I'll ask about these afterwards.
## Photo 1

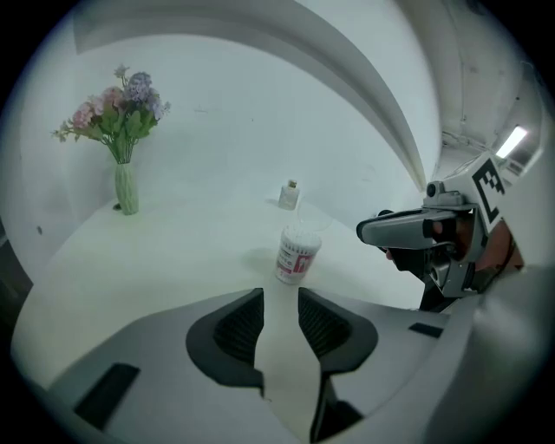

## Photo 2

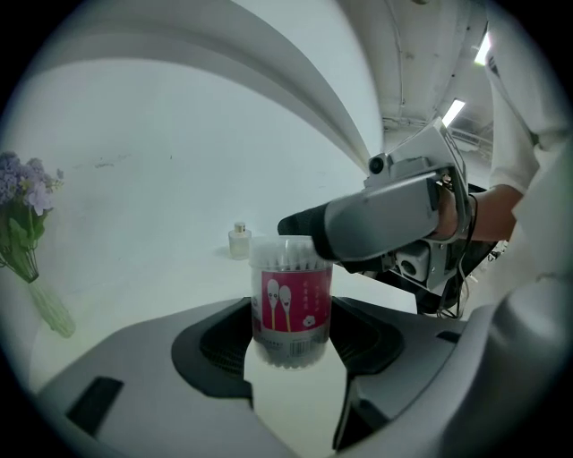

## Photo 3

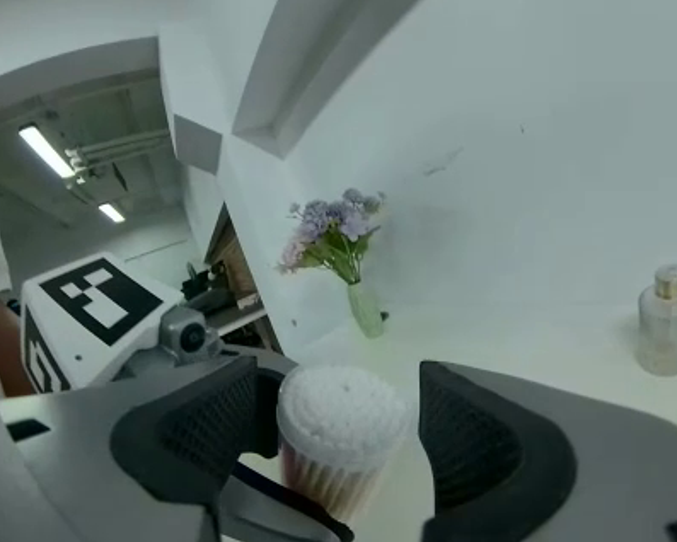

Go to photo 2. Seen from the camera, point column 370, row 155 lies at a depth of 1.552 meters.
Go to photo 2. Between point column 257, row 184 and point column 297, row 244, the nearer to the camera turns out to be point column 297, row 244.
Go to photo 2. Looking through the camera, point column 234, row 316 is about 0.062 meters away.
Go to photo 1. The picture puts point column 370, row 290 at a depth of 0.210 meters.
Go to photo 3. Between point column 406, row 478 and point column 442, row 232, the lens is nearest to point column 406, row 478.
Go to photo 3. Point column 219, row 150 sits 0.959 meters from the camera.
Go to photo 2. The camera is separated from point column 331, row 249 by 0.045 meters.
